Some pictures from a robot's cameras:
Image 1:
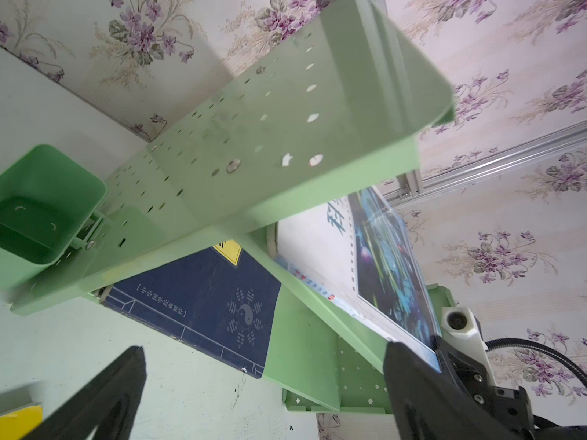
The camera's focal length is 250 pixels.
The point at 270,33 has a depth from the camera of thirty-six centimetres.
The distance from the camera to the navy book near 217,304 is twenty-four centimetres.
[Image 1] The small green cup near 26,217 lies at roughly twenty-two centimetres from the camera.
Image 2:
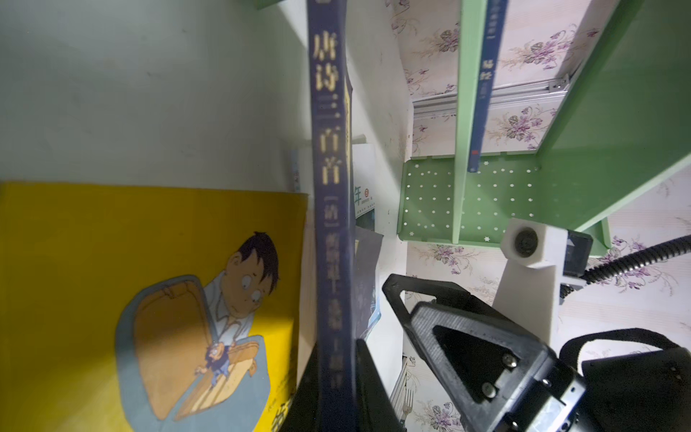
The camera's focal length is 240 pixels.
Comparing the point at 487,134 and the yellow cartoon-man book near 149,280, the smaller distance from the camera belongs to the yellow cartoon-man book near 149,280.
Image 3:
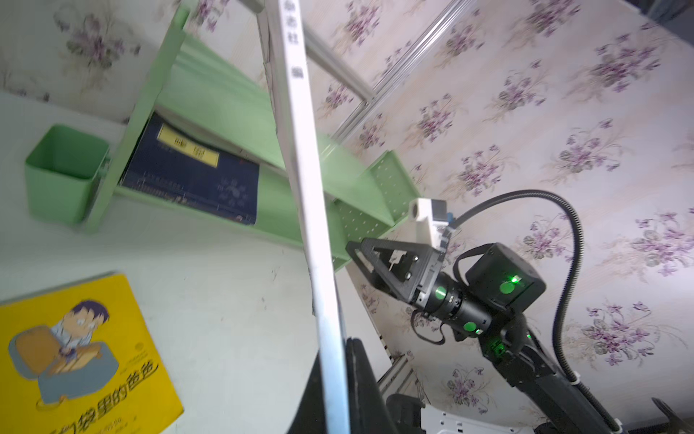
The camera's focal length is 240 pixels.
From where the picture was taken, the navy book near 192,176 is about thirty-nine centimetres away.
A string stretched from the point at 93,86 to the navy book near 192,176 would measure thirty-four centimetres.
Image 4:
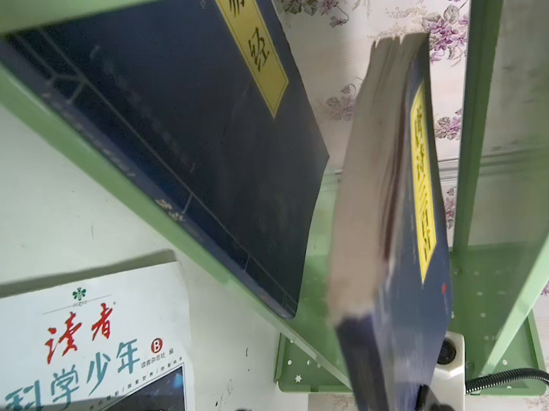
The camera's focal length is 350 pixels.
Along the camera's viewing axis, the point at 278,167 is twenty-one centimetres out.
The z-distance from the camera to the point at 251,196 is eighteen centimetres.
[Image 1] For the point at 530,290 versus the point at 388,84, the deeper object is the point at 530,290.
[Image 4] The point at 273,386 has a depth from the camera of fifty centimetres.
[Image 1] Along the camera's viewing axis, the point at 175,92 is thirty-nine centimetres out.
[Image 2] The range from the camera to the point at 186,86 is eleven centimetres.
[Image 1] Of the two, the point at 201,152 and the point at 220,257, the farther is the point at 220,257.
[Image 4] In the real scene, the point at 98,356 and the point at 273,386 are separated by thirty centimetres, point to point.
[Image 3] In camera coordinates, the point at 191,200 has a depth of thirty-six centimetres.
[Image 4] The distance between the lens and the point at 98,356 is twenty-six centimetres.
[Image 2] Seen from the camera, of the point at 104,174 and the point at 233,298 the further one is the point at 233,298.
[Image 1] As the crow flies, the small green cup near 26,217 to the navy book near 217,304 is twenty-one centimetres.
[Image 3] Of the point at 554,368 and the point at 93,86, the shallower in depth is the point at 554,368.
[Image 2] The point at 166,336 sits ten centimetres from the camera.
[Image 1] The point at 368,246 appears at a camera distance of twenty-two centimetres.
